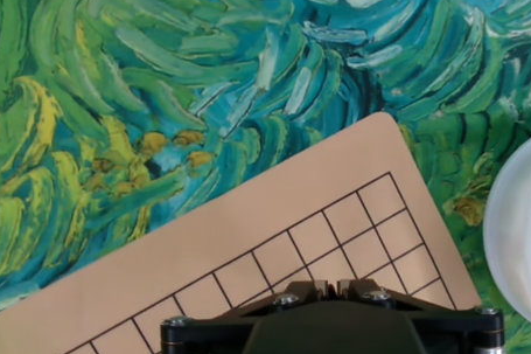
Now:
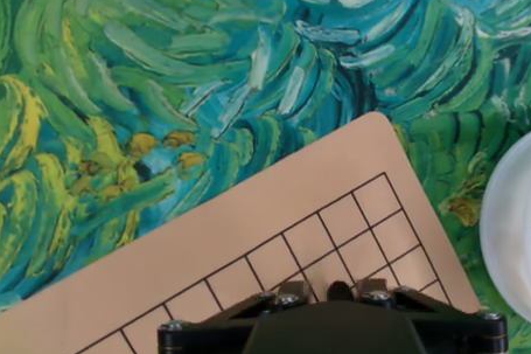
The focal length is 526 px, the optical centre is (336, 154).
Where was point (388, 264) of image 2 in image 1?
[390, 262]
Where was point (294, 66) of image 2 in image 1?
[301, 66]
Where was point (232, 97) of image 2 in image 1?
[240, 97]
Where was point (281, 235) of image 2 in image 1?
[287, 232]
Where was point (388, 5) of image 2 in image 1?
[396, 4]
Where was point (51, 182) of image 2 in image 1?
[66, 179]
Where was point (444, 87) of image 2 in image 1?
[451, 87]
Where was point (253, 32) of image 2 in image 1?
[261, 33]
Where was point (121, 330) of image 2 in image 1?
[133, 318]
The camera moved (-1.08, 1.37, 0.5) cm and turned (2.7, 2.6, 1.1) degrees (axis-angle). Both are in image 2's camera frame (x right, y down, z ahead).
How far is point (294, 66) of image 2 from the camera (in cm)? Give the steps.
In image 1: (301, 66)
Lens distortion: small
Corrected for the turn = (301, 66) rotated by (-2.7, -2.6, -1.1) degrees = (276, 92)
Parallax in y = 92 - 66 = 26 px
Pixels from centre = 92 - 154 = -62 px
Depth = (focal length * move down - pixels from centre * move ahead) / parallax = (526 * 1.37 - (-62) * 0.5) / 26 = (720.62 - (-31)) / 26 = 751.62 / 26 = 28.9 cm
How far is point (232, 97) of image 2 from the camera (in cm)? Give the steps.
In image 1: (240, 97)
Lens distortion: small
Corrected for the turn = (240, 97) rotated by (-2.7, -2.6, -1.1) degrees = (215, 124)
Parallax in y = 124 - 97 = 27 px
Pixels from centre = 124 - 154 = -30 px
Depth = (focal length * move down - pixels from centre * move ahead) / parallax = (526 * 1.37 - (-30) * 0.5) / 27 = (720.62 - (-15)) / 27 = 735.62 / 27 = 27.2 cm
